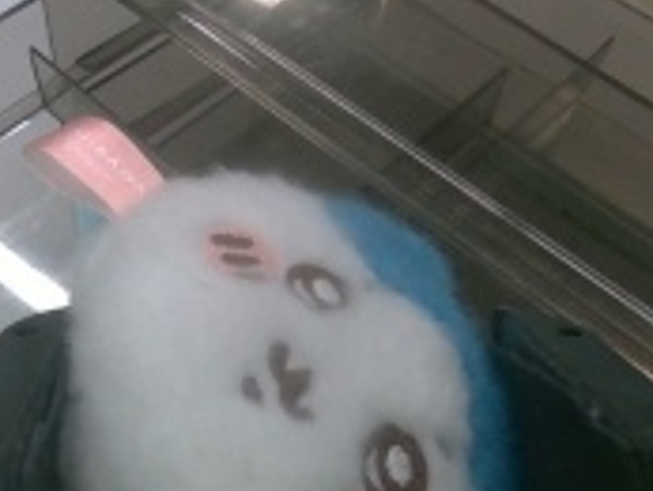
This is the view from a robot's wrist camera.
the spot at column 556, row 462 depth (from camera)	84 mm
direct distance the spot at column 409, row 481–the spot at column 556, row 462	15 mm
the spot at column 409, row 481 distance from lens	83 mm
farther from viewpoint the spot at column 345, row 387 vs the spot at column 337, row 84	the spot at column 337, row 84
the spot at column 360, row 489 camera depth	80 mm
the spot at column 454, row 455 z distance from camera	86 mm
